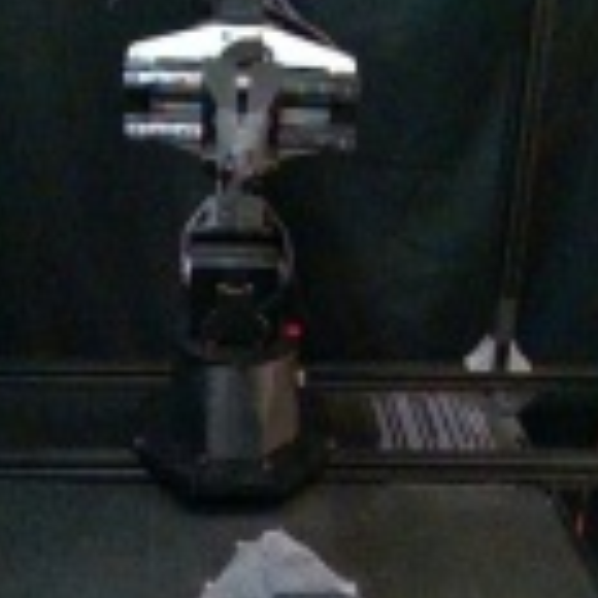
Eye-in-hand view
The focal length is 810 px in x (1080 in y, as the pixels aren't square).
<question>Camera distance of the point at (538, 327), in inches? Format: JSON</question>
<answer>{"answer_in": 39.6}</answer>
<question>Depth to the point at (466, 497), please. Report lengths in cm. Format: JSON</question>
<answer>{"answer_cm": 76.2}</answer>
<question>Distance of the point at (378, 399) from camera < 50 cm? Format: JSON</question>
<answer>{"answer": false}</answer>
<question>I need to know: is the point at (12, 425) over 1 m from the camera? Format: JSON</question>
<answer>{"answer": false}</answer>
